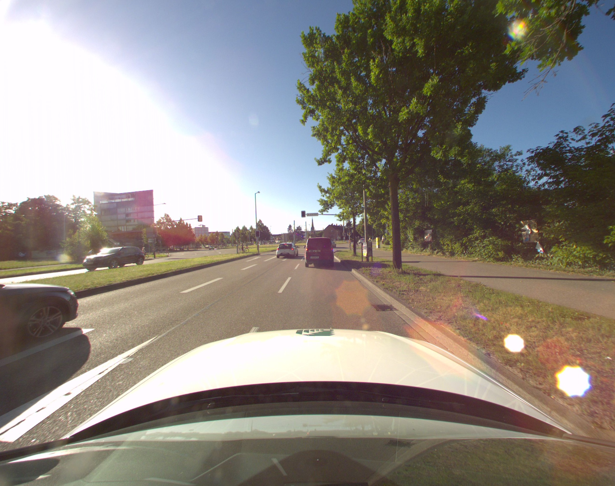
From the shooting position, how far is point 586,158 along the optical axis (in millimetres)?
6553

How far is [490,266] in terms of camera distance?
370 inches

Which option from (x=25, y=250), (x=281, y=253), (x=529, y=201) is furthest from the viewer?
(x=25, y=250)

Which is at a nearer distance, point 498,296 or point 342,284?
point 498,296

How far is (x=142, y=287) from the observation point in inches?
328

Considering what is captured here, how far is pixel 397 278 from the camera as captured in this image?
811 centimetres

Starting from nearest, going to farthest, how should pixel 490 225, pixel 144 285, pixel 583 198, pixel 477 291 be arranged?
pixel 477 291 → pixel 583 198 → pixel 144 285 → pixel 490 225

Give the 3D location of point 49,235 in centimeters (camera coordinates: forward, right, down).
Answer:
(5347, -6104, -137)

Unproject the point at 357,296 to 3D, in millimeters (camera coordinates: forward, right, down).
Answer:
(6453, 1285, 1518)

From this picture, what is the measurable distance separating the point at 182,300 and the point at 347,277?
605cm

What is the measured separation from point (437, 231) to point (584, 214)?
28.4ft

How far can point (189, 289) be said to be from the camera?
24.9ft

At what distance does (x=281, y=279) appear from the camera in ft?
30.9

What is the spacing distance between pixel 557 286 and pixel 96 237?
48.3 metres

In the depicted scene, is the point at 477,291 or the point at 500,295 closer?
the point at 500,295

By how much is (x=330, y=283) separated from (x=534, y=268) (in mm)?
7286

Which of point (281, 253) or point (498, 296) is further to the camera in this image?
point (281, 253)

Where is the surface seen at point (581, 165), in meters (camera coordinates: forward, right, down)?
(7.55, 8.86, -2.47)

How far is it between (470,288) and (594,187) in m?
4.57

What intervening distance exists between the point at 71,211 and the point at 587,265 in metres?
84.6

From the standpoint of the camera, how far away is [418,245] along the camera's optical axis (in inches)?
724

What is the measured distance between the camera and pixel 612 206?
636 cm

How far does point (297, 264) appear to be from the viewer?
50.1 feet
